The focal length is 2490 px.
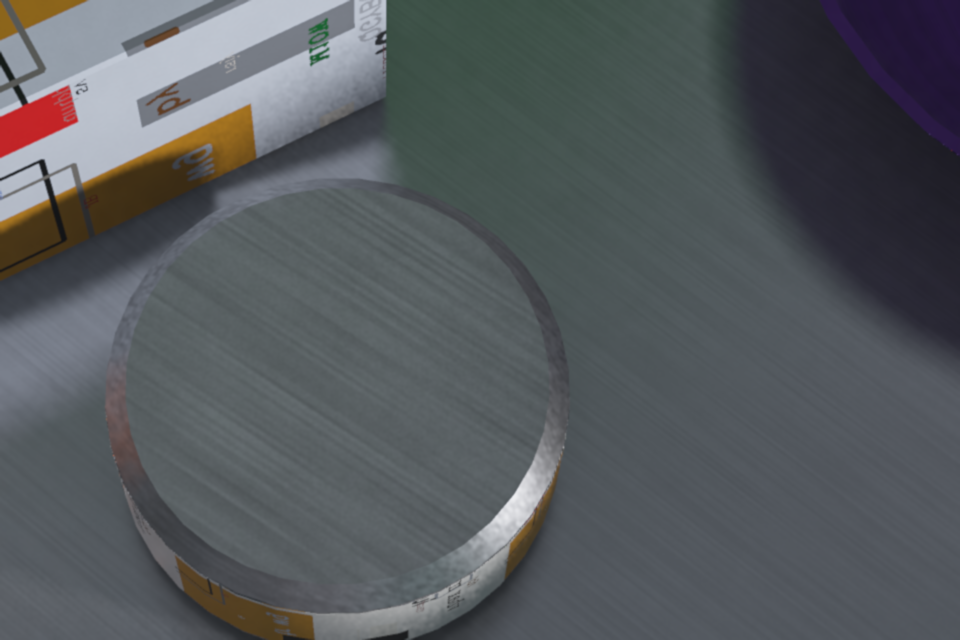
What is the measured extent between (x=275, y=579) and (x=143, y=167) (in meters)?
0.093

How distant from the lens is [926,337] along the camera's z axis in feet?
1.629

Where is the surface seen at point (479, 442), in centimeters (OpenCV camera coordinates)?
(0.0, 2.2, 44.8)

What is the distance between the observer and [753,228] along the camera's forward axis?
1.655 feet

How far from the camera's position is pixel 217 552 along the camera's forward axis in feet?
1.438

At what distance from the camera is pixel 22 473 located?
47.9 cm

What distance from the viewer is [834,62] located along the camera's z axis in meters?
0.519

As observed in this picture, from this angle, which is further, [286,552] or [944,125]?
[944,125]

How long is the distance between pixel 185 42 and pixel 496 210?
84mm

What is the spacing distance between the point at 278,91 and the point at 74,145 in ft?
0.147

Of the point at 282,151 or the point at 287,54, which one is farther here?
the point at 282,151

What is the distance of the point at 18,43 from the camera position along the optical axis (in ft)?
1.449

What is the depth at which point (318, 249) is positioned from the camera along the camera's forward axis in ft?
1.512

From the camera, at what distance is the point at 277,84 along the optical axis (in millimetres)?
482

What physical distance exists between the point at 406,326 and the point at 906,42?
126 mm

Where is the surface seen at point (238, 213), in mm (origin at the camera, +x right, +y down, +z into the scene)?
(-45, -20, 463)
